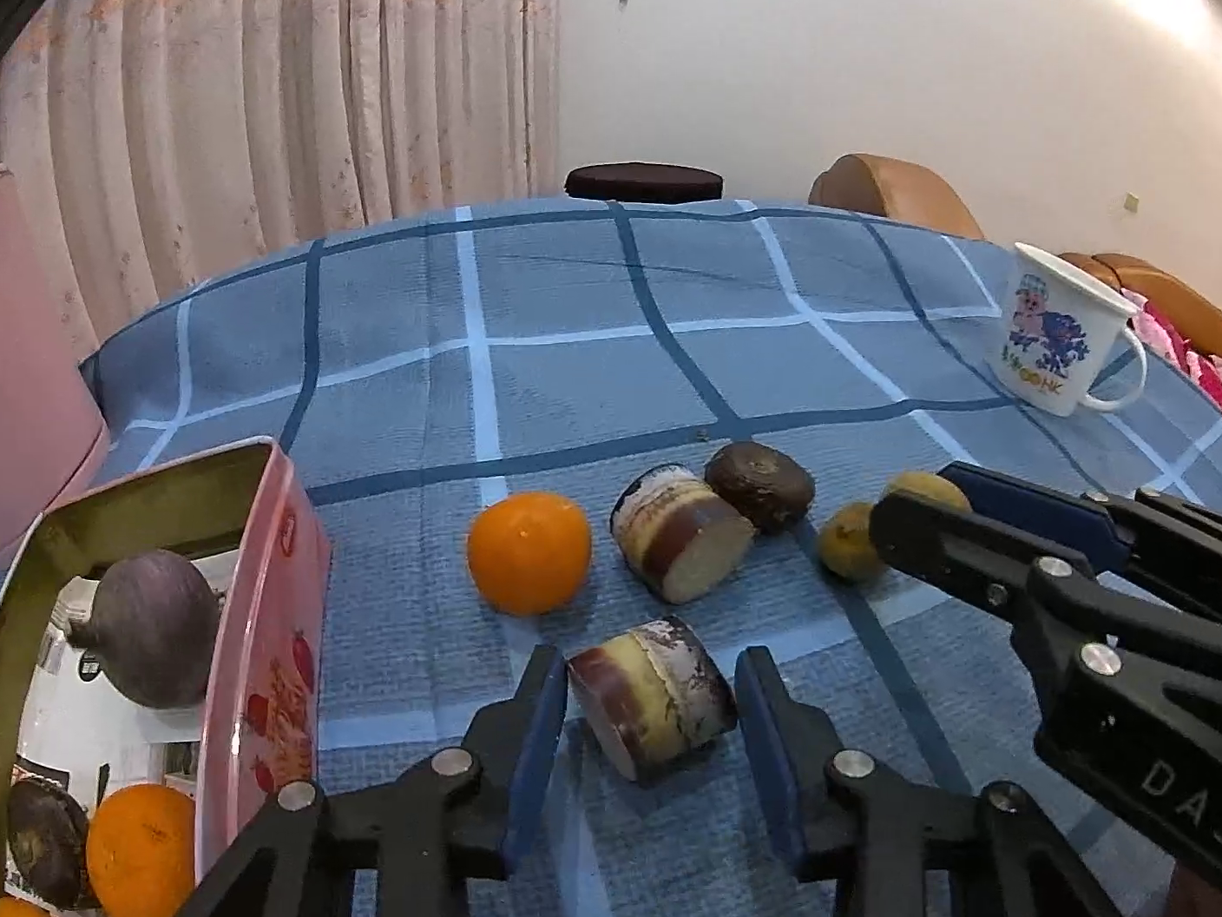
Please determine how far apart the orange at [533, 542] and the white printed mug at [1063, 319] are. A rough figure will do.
333 millimetres.
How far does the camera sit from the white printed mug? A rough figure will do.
239 millimetres.
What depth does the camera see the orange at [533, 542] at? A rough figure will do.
144 millimetres.
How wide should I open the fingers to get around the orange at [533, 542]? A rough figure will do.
36 millimetres.
